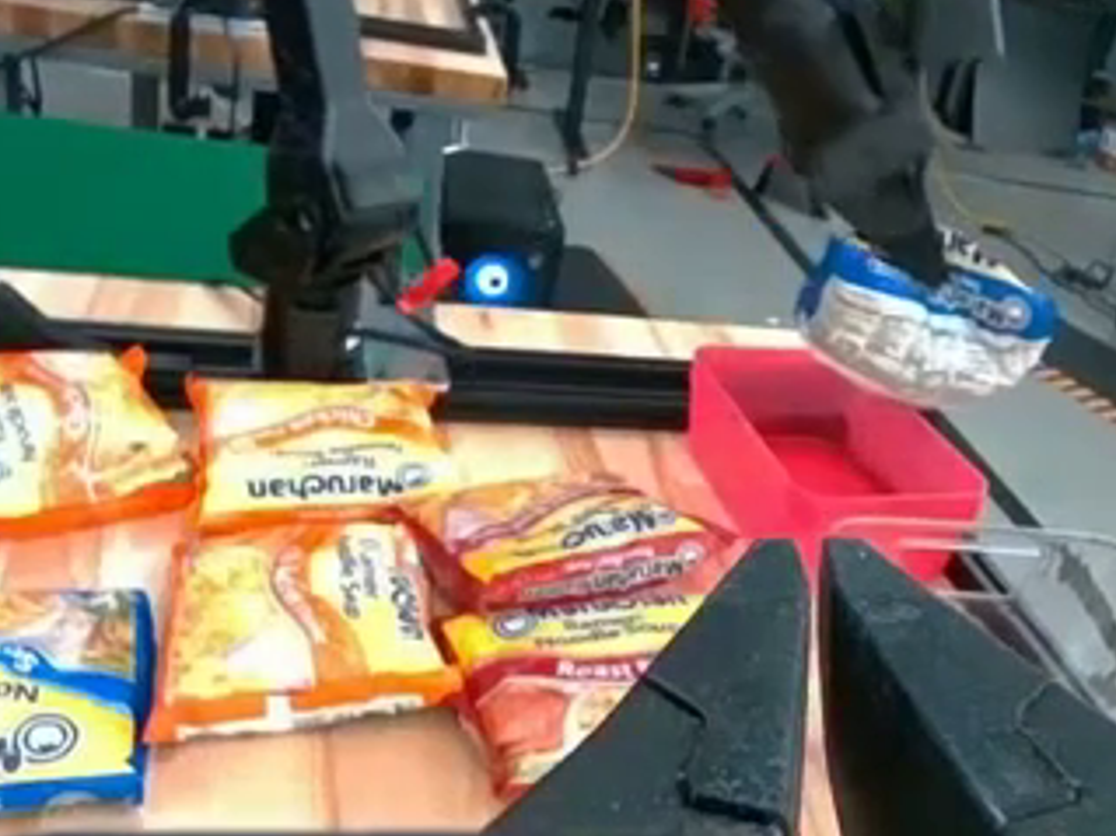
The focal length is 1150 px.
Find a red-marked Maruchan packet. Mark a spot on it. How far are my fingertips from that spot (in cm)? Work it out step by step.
Where the fingertips would meet: pixel (835, 601), depth ≈ 10.9 cm
Red-marked Maruchan packet: pixel (547, 540), depth ≈ 56.0 cm
Ahead = object depth − fingertip depth = 56.0 − 10.9 = 45.1 cm
Right of the fingertips ≈ -9.7 cm
Down from the fingertips ≈ 4.7 cm
Total distance = √(ahead² + right² + down²) = √(45.1² + (-9.7)² + 4.7²) = 46.4 cm
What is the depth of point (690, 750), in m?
0.066
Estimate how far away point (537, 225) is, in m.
2.254
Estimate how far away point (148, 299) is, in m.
0.780
